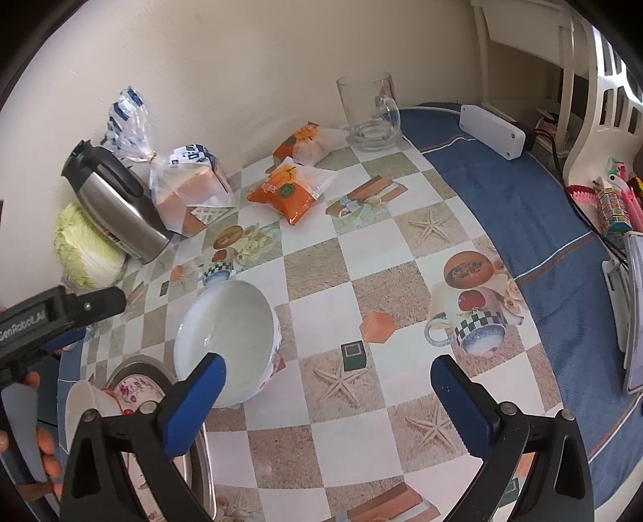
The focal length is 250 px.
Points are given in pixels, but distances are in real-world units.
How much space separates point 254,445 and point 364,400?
11.5cm

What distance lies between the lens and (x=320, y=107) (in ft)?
1.22

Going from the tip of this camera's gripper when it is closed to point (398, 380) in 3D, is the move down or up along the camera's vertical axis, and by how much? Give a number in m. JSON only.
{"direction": "down", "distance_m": 0.044}

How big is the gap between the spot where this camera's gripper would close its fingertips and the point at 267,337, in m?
0.10

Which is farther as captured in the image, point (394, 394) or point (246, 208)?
point (246, 208)

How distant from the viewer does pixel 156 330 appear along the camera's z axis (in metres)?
0.30

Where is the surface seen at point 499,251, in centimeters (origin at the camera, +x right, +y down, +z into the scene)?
(17.6, -3.1, 20.5)

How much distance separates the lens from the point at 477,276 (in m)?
0.20

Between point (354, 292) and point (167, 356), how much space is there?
0.847ft

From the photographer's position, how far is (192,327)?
21.8cm

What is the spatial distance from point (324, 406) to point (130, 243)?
43.2 cm

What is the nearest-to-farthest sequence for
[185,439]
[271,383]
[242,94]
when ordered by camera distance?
[185,439] < [271,383] < [242,94]

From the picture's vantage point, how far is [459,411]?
74 millimetres

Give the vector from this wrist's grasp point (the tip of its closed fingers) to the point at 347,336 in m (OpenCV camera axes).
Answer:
(0.017, 0.012, 0.088)

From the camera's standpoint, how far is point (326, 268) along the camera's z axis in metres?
0.26

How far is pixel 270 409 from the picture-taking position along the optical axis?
0.673 feet

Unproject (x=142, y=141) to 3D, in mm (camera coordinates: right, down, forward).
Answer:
(-265, -205, 238)

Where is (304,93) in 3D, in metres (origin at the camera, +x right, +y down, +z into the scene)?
(-0.039, -0.338, 0.345)

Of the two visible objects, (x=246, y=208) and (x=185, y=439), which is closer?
(x=185, y=439)

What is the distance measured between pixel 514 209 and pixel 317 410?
0.31 m

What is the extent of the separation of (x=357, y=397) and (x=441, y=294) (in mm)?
118

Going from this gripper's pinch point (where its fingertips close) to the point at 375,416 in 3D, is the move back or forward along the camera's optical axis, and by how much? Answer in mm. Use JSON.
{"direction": "forward", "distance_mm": 48}

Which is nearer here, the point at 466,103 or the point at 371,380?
the point at 371,380

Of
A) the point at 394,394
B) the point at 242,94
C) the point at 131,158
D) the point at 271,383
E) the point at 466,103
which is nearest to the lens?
the point at 394,394

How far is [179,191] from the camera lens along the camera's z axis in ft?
0.95

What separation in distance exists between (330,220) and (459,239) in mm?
149

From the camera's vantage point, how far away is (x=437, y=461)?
14.2cm
